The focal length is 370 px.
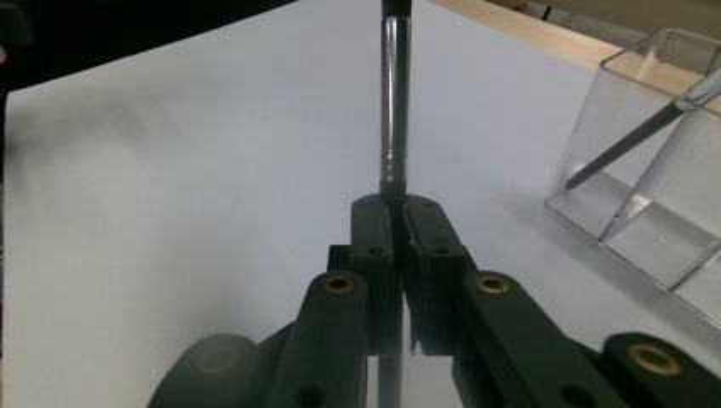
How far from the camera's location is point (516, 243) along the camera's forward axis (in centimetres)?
23.1

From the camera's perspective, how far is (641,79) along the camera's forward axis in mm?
195

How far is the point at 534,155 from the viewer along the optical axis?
0.919ft

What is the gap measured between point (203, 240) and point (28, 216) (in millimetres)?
153

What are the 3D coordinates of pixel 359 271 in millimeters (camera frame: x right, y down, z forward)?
(0, 14, 77)

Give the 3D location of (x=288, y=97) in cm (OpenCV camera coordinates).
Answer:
(-7.1, -10.4, 36.4)

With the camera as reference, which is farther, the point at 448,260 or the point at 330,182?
the point at 330,182

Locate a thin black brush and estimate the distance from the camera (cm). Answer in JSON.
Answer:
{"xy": [395, 102], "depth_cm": 9.5}

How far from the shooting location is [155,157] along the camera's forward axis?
0.320 metres

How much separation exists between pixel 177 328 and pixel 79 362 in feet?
0.178

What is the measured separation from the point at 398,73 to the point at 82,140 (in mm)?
373

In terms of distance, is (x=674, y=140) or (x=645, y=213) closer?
(x=674, y=140)

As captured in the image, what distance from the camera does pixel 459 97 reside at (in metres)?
0.338

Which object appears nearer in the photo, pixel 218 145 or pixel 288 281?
pixel 288 281

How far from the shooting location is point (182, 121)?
35.3 centimetres

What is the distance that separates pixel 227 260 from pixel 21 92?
39.0 centimetres

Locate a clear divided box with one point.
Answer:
(647, 211)

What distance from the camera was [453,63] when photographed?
379 mm

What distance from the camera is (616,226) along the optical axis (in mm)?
210
